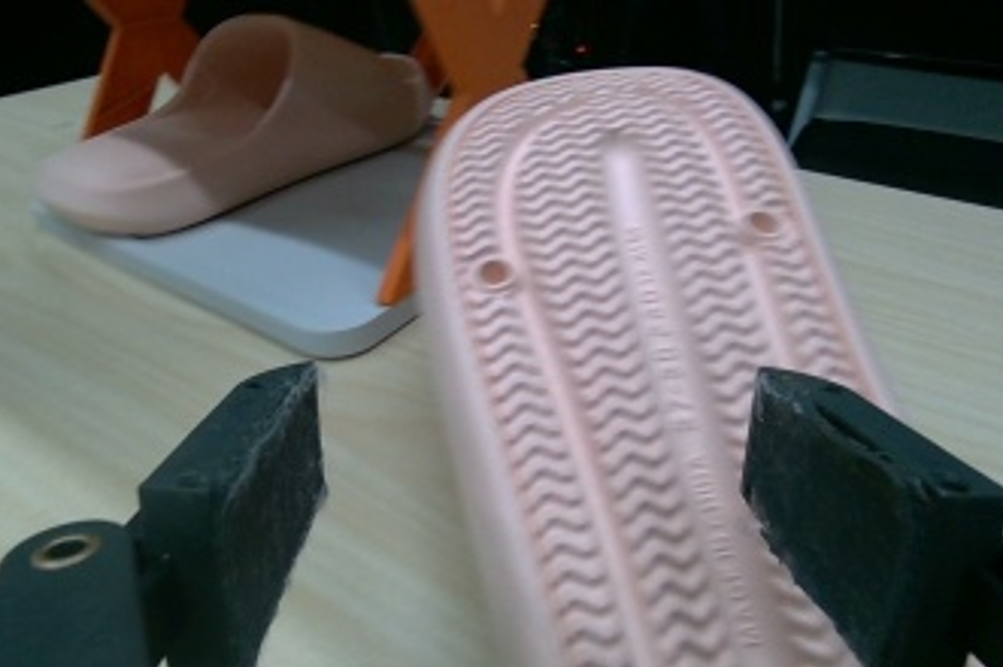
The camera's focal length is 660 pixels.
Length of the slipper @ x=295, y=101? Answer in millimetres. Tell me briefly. The estimate for the length of the slipper @ x=295, y=101 is 206 millimetres.
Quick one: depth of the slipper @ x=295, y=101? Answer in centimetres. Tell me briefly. In camera coordinates, the slipper @ x=295, y=101 has a depth of 35.9 centimetres.
